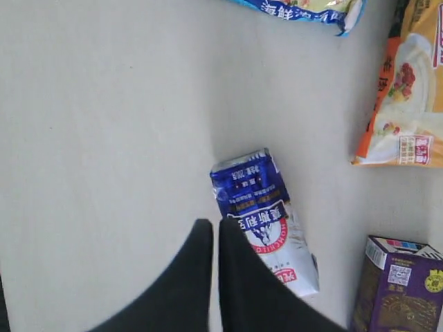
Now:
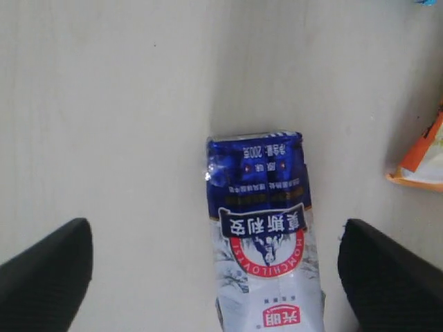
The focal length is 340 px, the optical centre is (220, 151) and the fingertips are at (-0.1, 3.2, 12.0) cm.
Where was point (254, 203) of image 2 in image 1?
[247, 207]
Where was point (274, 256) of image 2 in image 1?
[268, 238]
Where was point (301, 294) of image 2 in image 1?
[293, 260]
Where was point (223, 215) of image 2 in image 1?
[231, 218]
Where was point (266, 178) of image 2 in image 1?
[251, 190]
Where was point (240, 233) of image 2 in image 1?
[242, 228]
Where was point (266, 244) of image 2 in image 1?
[261, 232]
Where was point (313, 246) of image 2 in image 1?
[296, 226]
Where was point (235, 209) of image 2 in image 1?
[236, 213]
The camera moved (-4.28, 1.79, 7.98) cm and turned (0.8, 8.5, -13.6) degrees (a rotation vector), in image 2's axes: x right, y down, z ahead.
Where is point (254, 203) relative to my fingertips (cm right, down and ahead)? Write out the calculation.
Same point in image 1: (247, 207)
Lens distortion: small
Without the rotation = (247, 207) rotated by (-0.8, -8.5, 13.6) degrees = (182, 211)
Disparity in x = 182 − 254 = -72 px
Pixels from centre = 182 − 220 = -38 px
Depth = (focal length × move right − pixels from centre × move ahead) ÷ disparity = (340 × (-4.28) − (-38) × 7.98) ÷ (-72) = (-1455.2 − (-303.24)) ÷ (-72) = -1151.96 ÷ (-72) = 16.0 cm
Right of the camera = (x − centre x) × depth ÷ focal length = (254 − 220) × 16.0 ÷ 340 = 1.6 cm
Down from the camera = (y − centre y) × depth ÷ focal length = (203 − 151) × 16.0 ÷ 340 = 2.4 cm
Offset = (right, down, depth) − fingertips = (1.6, 2.4, 16.0) − (-0.1, 3.2, 12.0) = (1.7, -0.8, 4.0) cm
If I closed now, would that point be between the fingertips? no
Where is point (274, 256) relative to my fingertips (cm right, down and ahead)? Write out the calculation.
Same point in image 1: (268, 238)
Lens distortion: small
Without the rotation = (268, 238) rotated by (-0.8, -8.5, 13.6) degrees = (196, 245)
Disparity in x = 196 − 274 = -78 px
Pixels from centre = 196 − 220 = -24 px
Depth = (focal length × move right − pixels from centre × move ahead) ÷ disparity = (340 × (-4.28) − (-24) × 7.98) ÷ (-78) = (-1455.2 − (-191.52)) ÷ (-78) = -1263.68 ÷ (-78) = 16.2 cm
Right of the camera = (x − centre x) × depth ÷ focal length = (274 − 220) × 16.2 ÷ 340 = 2.6 cm
Down from the camera = (y − centre y) × depth ÷ focal length = (256 − 151) × 16.2 ÷ 340 = 5.0 cm
Offset = (right, down, depth) − fingertips = (2.6, 5.0, 16.2) − (-0.1, 3.2, 12.0) = (2.7, 1.8, 4.2) cm
If I closed now, would that point be between the fingertips? no
